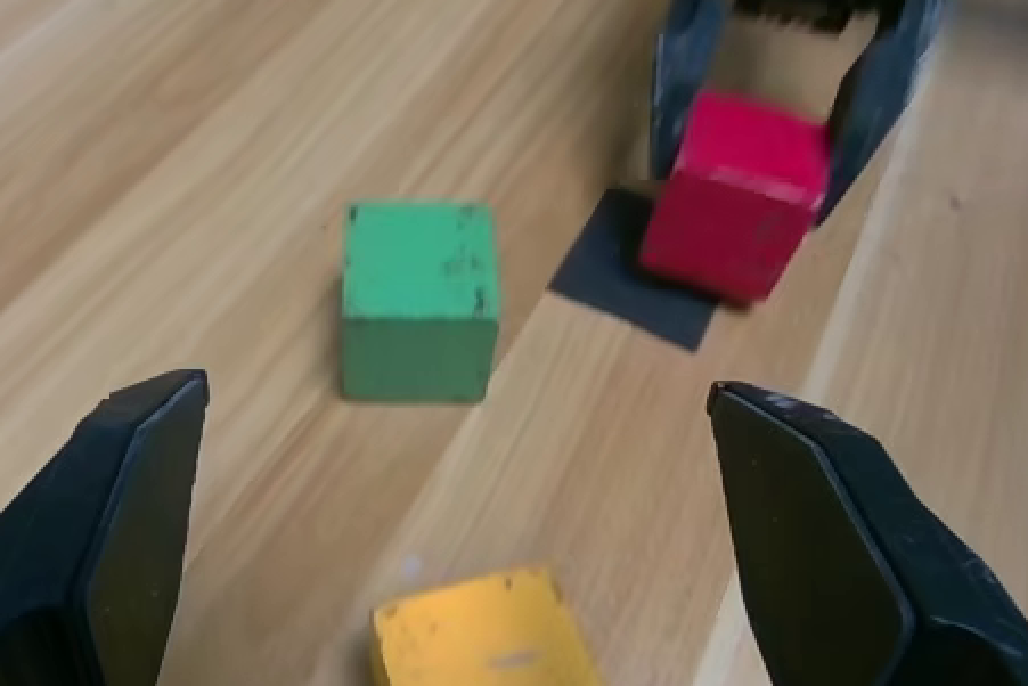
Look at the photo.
### If one person said the matte red cube seen at (x=744, y=197) is left of the yellow block seen at (x=484, y=652) and another said the yellow block seen at (x=484, y=652) is left of the matte red cube seen at (x=744, y=197), which claim would be right, the first claim or the second claim?
A: the first claim
B: the second claim
B

### The matte red cube seen at (x=744, y=197) gets reached by a sideways scan starting at the image centre if the scan goes which way, left or right?
A: right
B: left
A

### If fog creeps into the image from the bottom edge, which of the matte red cube seen at (x=744, y=197) or the yellow block seen at (x=484, y=652) is swallowed first?
A: the matte red cube
B: the yellow block
B

